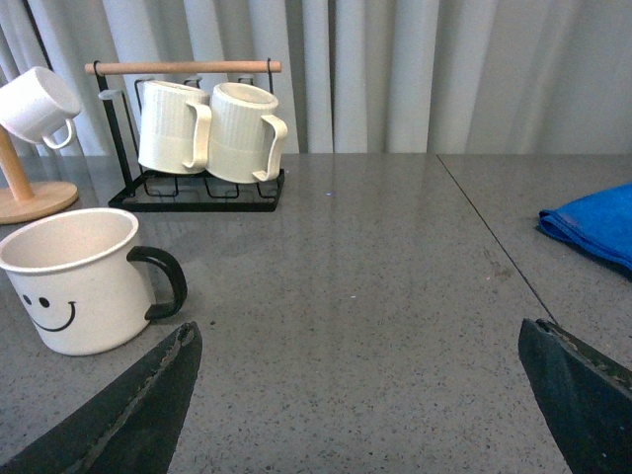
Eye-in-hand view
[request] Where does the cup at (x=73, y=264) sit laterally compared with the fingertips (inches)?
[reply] 6.7 inches left to line up with the cup at (x=73, y=264).
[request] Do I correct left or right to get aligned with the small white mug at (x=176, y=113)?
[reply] Left for the small white mug at (x=176, y=113).
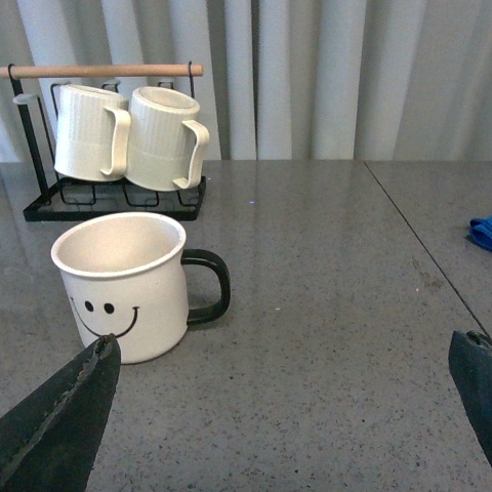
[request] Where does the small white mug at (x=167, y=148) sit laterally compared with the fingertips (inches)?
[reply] 3.5 inches left to line up with the small white mug at (x=167, y=148).
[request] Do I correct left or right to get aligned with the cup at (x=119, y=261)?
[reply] Left for the cup at (x=119, y=261).
